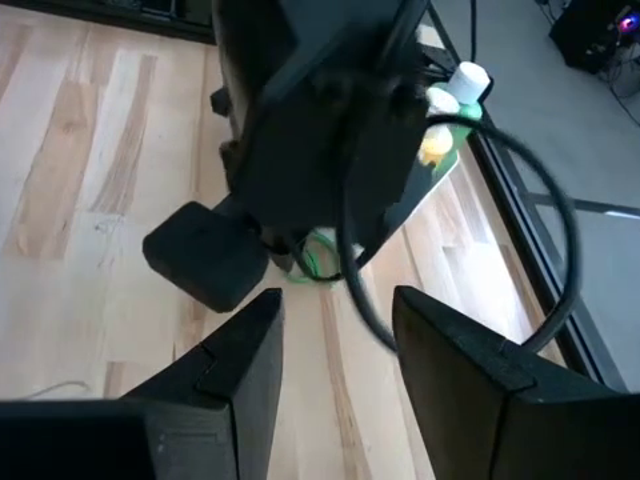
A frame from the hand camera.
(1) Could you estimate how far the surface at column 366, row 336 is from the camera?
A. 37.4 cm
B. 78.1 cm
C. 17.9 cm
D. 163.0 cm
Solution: A
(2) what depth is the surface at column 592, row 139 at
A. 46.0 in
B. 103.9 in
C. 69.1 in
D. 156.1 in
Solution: B
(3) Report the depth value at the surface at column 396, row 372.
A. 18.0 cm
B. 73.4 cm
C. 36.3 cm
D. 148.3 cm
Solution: C
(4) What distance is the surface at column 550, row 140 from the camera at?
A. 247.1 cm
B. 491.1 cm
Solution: A
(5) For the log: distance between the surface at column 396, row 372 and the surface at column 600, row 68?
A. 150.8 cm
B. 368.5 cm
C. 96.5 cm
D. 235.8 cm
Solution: B
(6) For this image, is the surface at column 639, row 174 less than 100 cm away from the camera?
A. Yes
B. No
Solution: B
